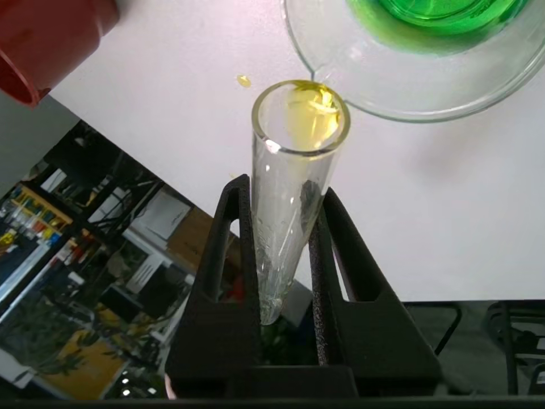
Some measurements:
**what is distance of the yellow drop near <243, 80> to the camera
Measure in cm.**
25.4 centimeters

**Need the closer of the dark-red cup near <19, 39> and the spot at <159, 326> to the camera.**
the dark-red cup near <19, 39>

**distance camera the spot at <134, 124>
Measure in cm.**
41.5 centimeters

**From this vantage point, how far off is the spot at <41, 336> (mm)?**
3074 millimeters

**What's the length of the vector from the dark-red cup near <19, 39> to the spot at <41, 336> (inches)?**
144.1 inches

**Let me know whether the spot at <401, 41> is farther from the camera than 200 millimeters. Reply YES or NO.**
NO

